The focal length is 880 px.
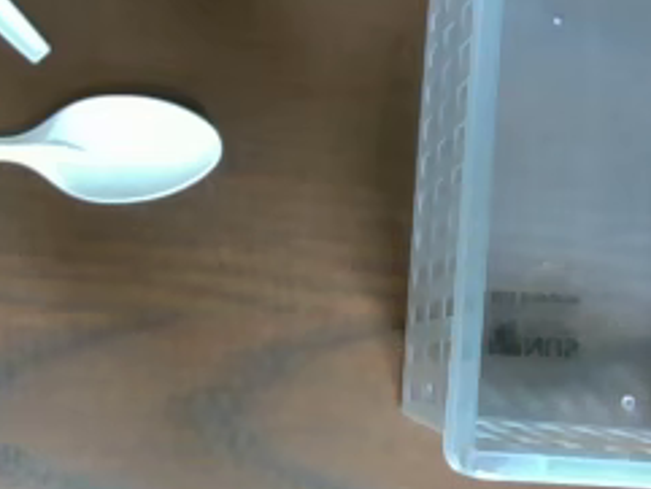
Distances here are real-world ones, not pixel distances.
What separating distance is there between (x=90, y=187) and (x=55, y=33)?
0.06m

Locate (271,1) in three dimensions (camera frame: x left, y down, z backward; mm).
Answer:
(20, -89, -327)

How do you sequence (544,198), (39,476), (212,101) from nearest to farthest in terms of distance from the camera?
(39,476) → (212,101) → (544,198)

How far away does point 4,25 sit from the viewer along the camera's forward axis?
30.4 cm

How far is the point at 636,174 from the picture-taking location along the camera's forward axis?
34.9 centimetres

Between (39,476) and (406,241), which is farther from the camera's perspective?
(406,241)

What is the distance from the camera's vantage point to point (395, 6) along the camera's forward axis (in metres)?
0.34

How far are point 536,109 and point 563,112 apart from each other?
0.45 inches

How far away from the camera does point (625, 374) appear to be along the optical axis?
0.34 m

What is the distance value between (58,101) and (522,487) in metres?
0.22

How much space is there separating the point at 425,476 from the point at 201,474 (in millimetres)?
81

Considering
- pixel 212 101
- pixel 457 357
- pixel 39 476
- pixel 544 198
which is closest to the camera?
pixel 457 357

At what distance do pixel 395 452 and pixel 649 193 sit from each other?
14.4 centimetres

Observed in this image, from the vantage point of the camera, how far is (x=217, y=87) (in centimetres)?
31.9

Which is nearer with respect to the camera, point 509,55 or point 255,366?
point 255,366

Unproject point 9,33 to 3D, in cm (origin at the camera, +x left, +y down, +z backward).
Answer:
(10.9, -7.3, -30.4)

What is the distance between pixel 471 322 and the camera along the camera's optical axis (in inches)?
9.29

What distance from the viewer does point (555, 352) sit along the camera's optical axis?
0.33 m

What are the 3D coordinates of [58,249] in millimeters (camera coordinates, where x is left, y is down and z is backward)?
(92, 2, -300)

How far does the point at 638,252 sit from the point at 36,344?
8.98 inches

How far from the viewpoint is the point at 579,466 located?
0.758 feet

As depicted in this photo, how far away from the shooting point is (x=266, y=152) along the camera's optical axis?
0.32 metres
